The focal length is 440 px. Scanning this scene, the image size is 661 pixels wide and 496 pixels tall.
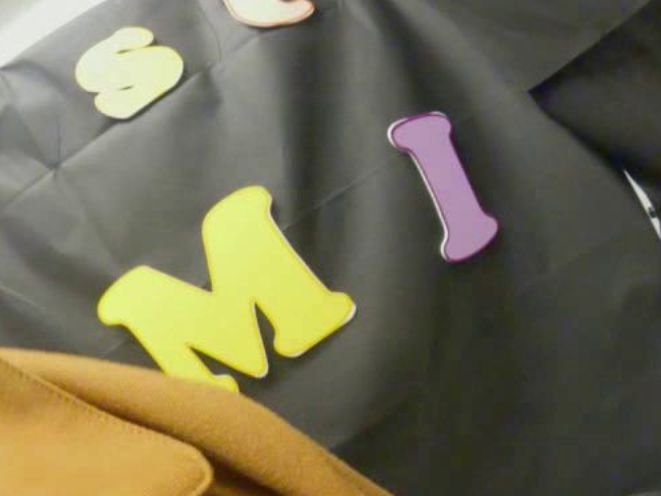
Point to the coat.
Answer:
(55,476)

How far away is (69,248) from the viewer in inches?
26.56

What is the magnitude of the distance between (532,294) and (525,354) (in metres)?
0.138

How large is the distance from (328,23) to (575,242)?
75.0cm

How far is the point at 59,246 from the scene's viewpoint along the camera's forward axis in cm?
67.3

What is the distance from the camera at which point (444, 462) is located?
728 millimetres

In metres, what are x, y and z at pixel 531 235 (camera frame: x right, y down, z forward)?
(0.414, -0.048, 0.824)

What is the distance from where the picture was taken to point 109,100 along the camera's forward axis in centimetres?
76.7

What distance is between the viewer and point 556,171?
82.1 centimetres

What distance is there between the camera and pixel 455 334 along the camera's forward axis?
30.07 inches

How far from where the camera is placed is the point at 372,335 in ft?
2.363

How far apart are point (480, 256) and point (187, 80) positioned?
707mm

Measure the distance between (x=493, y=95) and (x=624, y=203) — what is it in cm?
39.5

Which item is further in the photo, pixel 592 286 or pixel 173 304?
pixel 592 286

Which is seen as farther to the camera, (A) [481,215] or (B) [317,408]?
(A) [481,215]

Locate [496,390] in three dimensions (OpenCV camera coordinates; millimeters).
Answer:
(340, 302, 768)

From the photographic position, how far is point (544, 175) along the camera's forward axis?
821mm
